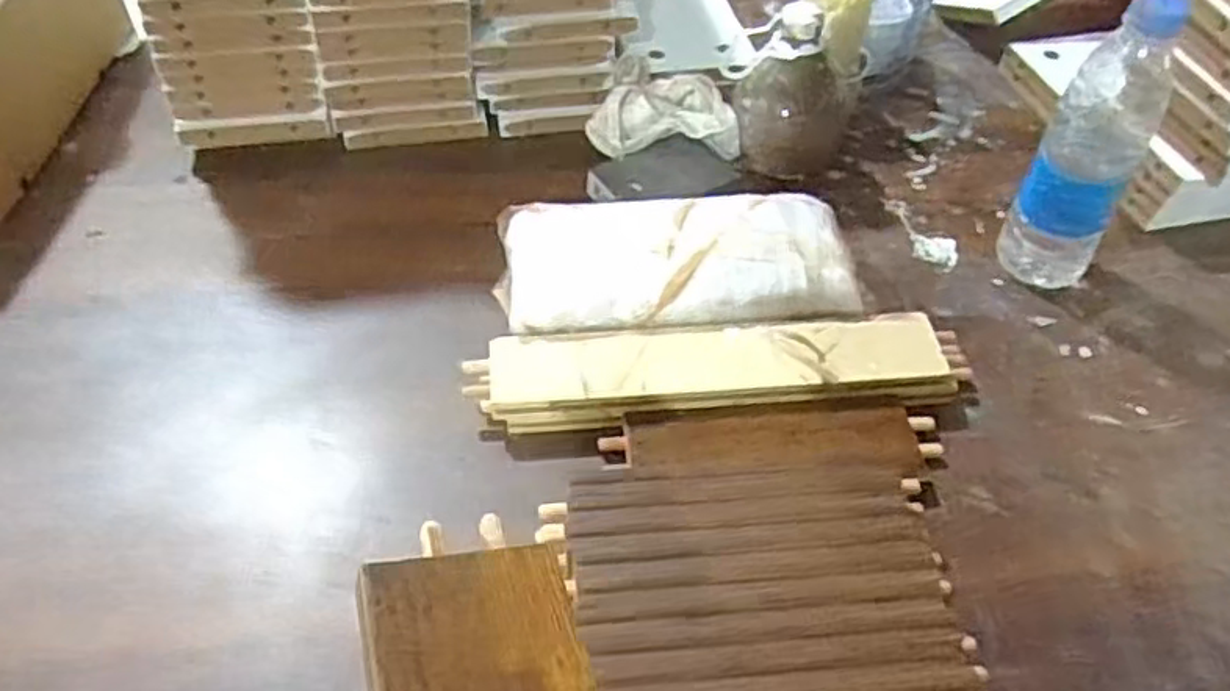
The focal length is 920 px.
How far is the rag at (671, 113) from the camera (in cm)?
73.5
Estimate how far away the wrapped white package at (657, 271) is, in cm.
63.1
